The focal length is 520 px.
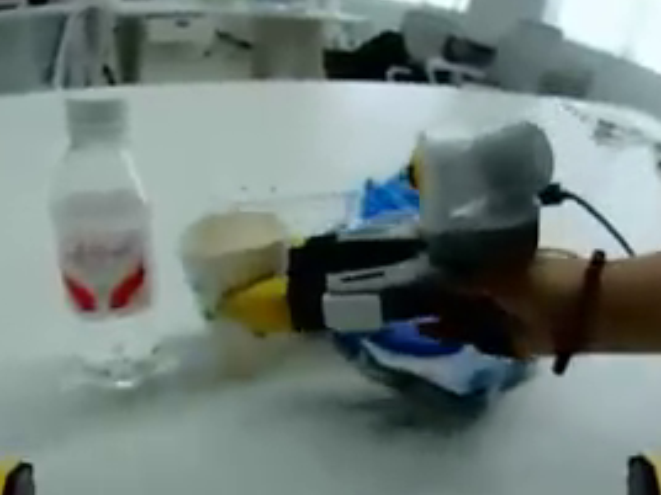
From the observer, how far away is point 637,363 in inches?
15.26

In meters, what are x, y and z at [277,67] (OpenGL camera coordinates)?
(-0.360, 1.244, -3.465)

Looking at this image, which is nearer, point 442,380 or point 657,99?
point 442,380

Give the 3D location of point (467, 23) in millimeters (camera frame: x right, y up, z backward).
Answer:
(908, 1464, -3135)

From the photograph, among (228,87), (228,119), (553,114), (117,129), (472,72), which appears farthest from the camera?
(472,72)

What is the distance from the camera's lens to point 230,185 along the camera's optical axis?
59.2 cm

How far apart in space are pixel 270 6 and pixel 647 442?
3.61 m

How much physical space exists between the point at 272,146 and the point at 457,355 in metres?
0.46

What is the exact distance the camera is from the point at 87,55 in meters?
2.39

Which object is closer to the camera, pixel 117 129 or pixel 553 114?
pixel 117 129

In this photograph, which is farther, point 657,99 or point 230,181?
point 657,99

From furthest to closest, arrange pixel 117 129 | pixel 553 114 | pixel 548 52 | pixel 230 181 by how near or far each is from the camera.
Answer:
pixel 548 52, pixel 553 114, pixel 230 181, pixel 117 129

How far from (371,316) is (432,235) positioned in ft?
0.18

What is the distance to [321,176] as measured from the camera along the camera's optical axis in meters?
0.65

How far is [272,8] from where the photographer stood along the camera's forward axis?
3122 millimetres

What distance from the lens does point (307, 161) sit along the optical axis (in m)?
0.69

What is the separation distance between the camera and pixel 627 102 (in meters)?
2.24

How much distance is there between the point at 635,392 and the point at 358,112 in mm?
738

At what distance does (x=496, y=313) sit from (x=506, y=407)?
87mm

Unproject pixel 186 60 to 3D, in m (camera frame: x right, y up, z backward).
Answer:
(-0.866, 1.136, -2.947)

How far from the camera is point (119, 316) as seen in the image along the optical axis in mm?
270

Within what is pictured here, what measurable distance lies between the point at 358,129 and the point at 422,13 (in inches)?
100.55

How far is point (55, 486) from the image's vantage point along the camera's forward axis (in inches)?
8.99
